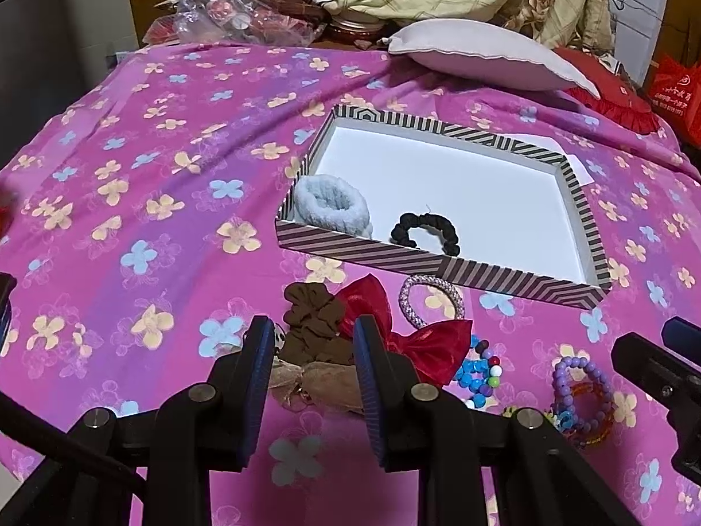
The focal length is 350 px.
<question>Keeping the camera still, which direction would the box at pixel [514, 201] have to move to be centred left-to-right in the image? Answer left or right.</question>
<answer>left</answer>
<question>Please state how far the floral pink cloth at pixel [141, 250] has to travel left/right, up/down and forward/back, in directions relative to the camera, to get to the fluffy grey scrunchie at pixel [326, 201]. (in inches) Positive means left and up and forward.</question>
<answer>(-7.4, 1.8, -0.5)</answer>
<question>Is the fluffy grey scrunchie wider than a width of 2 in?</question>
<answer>yes</answer>
